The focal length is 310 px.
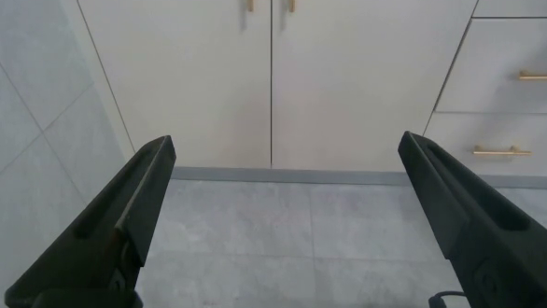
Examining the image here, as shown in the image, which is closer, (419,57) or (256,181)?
(419,57)

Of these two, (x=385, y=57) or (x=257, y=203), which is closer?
(x=385, y=57)

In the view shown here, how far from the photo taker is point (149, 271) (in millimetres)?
742

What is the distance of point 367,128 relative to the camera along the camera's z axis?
801 millimetres

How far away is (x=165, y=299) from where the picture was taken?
0.689 meters

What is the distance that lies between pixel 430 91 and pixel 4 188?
87.4 centimetres

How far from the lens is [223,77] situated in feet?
2.315

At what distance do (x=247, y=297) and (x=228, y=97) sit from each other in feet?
1.574

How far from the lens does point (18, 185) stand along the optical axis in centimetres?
50.4

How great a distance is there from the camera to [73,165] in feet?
2.117

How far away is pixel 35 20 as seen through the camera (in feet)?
1.755

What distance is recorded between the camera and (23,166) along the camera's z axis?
516mm

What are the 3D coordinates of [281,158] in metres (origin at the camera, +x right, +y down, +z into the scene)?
(0.021, 0.012, 0.878)

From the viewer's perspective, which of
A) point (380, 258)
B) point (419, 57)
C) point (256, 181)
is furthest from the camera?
point (256, 181)

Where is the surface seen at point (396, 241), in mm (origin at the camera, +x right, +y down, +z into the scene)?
(337, 241, 839)

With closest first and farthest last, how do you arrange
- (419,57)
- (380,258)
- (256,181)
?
(419,57)
(380,258)
(256,181)

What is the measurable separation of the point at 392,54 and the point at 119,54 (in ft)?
1.973

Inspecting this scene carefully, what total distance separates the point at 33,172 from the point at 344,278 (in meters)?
0.709

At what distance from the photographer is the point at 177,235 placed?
0.824 meters

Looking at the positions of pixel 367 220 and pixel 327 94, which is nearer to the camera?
pixel 327 94

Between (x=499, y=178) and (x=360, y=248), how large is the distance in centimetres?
51.9

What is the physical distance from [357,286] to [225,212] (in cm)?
41.6

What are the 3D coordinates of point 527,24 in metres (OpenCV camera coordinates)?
(0.515, -0.262, 0.625)
